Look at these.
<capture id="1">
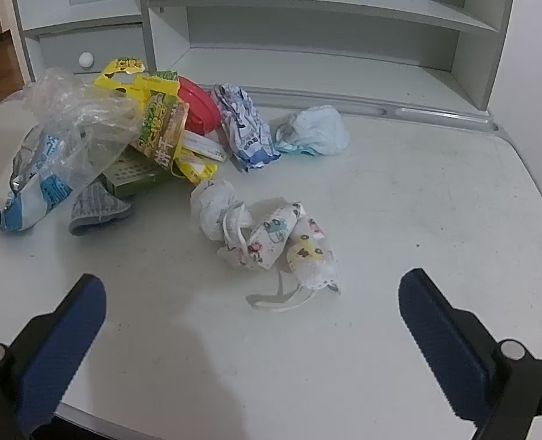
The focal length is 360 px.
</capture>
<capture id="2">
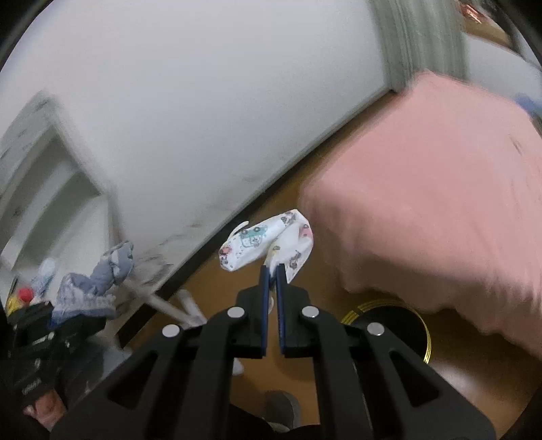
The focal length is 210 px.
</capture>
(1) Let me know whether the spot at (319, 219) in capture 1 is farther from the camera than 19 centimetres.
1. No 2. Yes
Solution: 2
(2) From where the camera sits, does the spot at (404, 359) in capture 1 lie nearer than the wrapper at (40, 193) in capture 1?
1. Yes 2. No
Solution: 1
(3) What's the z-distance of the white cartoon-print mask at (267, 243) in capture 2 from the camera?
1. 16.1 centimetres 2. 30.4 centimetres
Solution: 1
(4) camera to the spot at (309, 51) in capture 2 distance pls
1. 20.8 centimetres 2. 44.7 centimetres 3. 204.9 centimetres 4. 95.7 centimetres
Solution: 4
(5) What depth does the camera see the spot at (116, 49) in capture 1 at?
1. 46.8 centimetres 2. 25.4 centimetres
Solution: 1
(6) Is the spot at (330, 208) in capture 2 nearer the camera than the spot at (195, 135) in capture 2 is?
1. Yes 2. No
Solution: 1
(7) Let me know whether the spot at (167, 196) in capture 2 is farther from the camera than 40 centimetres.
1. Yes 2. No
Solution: 1
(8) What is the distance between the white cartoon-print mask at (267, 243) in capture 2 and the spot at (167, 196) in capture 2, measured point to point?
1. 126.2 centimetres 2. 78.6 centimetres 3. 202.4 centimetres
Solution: 2
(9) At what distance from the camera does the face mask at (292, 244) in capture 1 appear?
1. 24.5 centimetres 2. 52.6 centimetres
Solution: 1
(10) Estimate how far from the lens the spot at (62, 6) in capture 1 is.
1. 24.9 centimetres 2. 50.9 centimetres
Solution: 2
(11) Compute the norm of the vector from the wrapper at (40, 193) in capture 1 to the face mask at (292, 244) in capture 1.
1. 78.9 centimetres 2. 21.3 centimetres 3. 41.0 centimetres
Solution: 2
